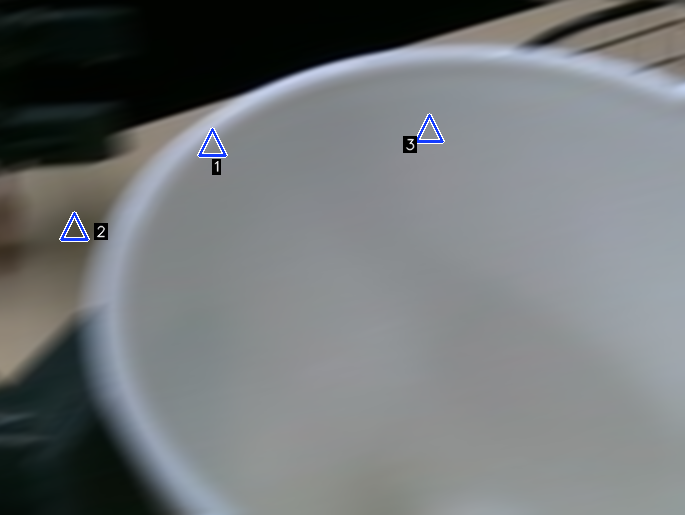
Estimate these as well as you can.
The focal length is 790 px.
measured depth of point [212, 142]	7.4 centimetres
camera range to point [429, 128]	8.1 centimetres
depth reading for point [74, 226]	45.0 centimetres
